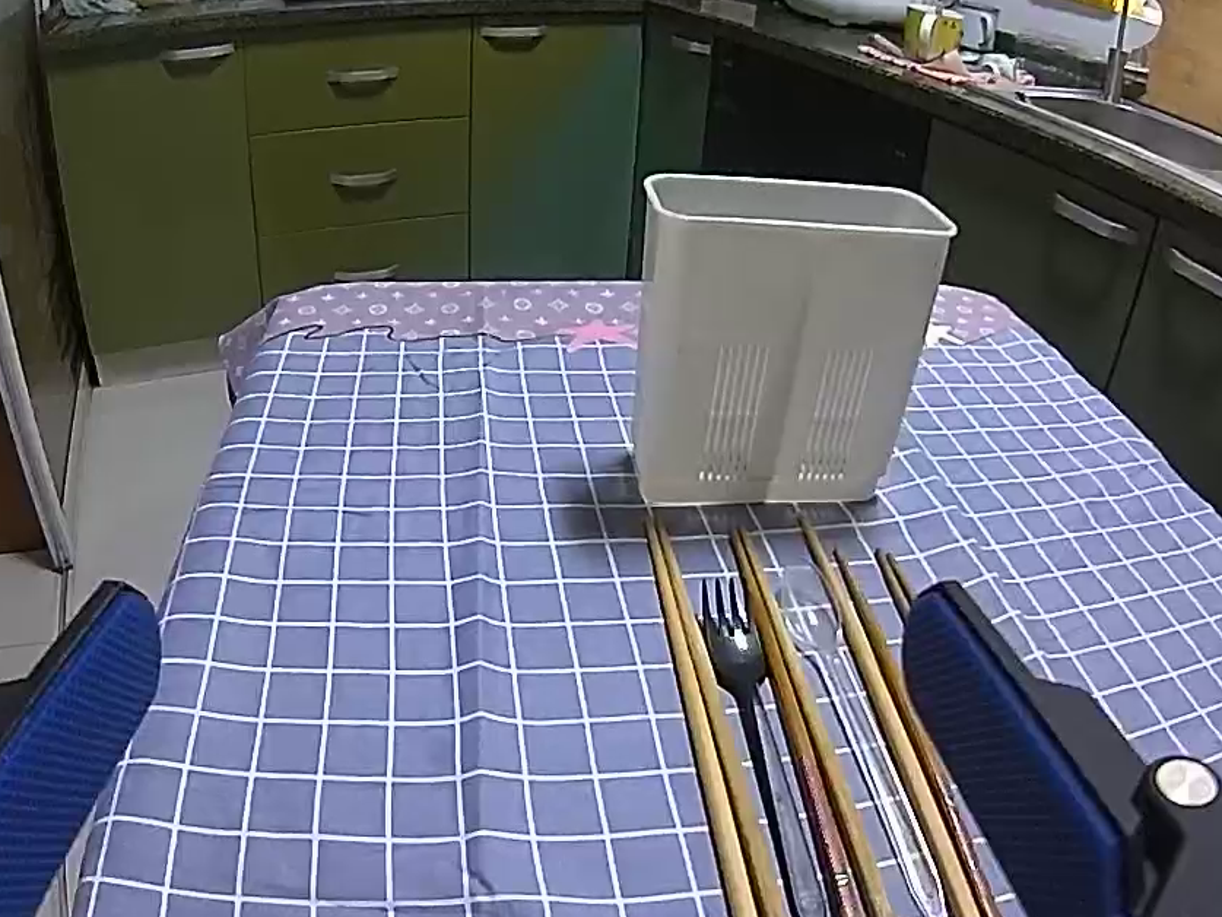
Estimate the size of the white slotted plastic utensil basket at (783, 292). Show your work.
Actual size ~ 16.5 cm
Edges: (786, 501), (801, 181)
Apparent size = sqrt((801 - 786)**2 + (501 - 181)**2) = 320 px
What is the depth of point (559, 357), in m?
0.594
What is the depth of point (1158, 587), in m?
0.385
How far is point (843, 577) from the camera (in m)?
0.407
